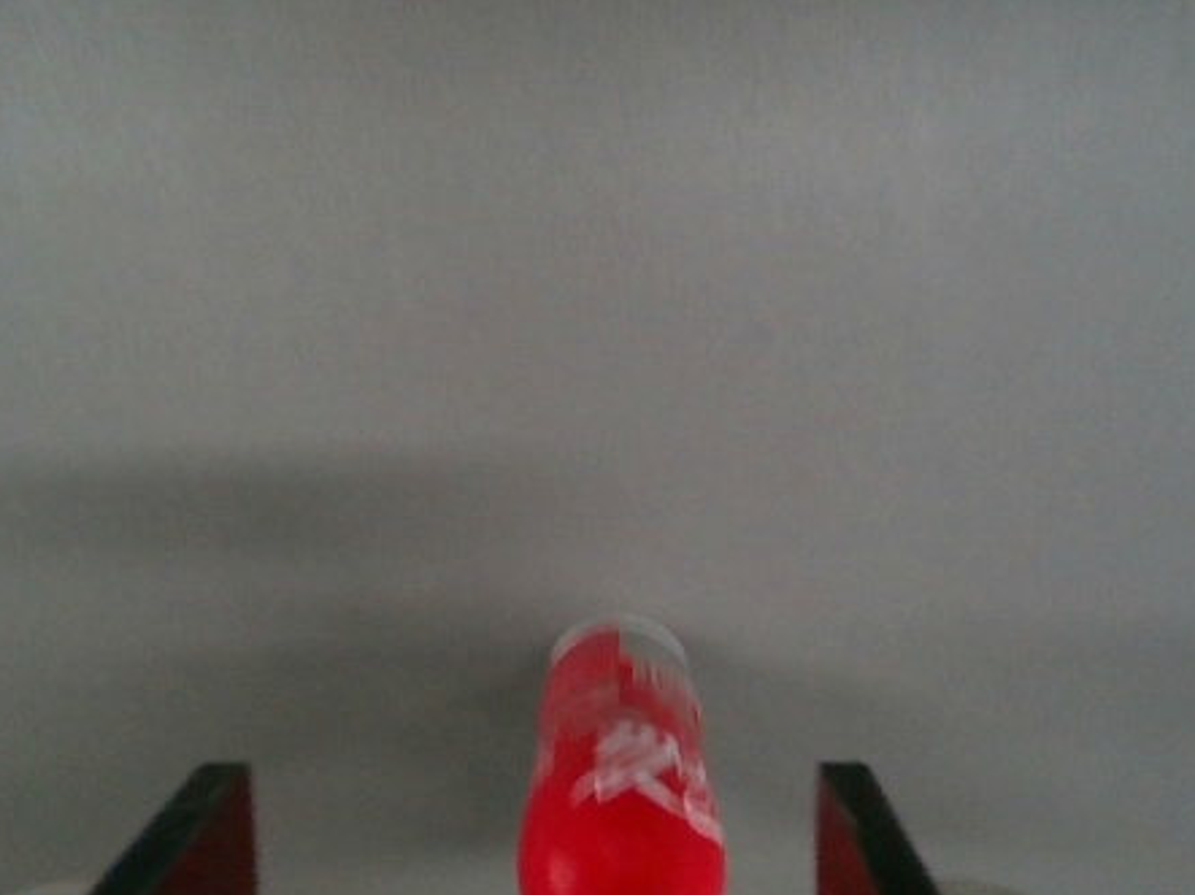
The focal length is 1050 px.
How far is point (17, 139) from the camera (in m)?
0.335
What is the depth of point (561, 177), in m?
0.335
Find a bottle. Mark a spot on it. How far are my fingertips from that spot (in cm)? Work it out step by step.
Where the fingertips would meet: pixel (523, 789), depth ≈ 15.5 cm
Bottle: pixel (620, 861), depth ≈ 23.0 cm
Forward = object depth - fingertip depth = 23.0 - 15.5 = 7.5 cm
Right of the fingertips ≈ 1.7 cm
Down from the fingertips ≈ 4.2 cm
Straight-line distance = √(forward² + right² + down²) = √(7.5² + 1.7² + 4.2²) = 8.8 cm
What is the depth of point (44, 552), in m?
0.359
